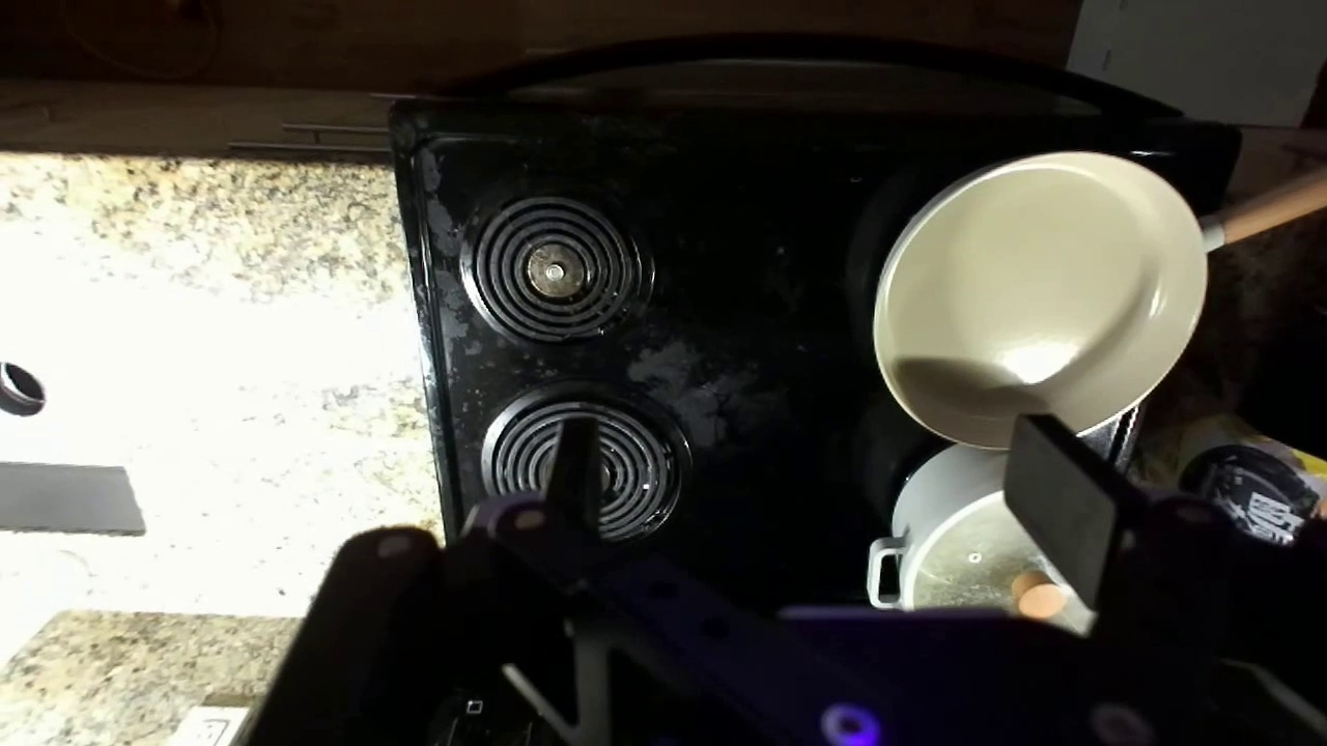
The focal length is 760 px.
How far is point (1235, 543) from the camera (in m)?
0.112
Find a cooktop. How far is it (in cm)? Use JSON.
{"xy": [766, 302], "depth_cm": 76.6}
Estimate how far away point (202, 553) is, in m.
0.941
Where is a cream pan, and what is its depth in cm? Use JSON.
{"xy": [1042, 302], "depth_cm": 74.4}
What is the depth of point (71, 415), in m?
0.863
